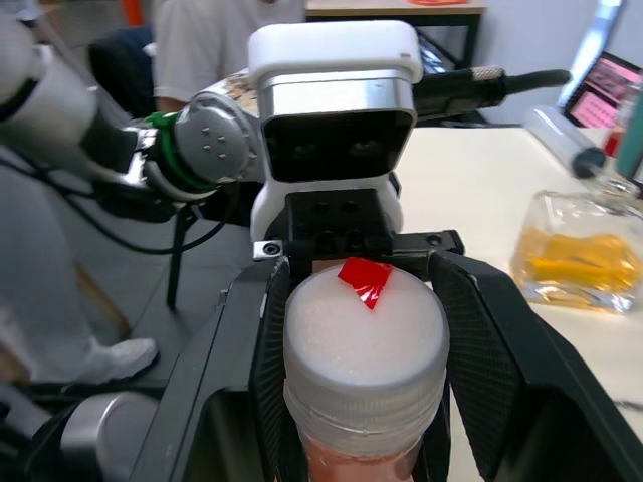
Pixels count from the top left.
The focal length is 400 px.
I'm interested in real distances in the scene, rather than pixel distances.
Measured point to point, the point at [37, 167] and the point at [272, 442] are 12.2 inches apart.
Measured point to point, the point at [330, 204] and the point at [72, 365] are 42.0 inches apart.
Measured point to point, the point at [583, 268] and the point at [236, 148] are 11.6 inches apart.
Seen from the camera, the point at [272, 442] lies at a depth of 2.7 inches.
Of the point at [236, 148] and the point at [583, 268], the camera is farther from the point at [583, 268].
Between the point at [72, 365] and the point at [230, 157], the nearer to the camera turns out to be the point at [230, 157].
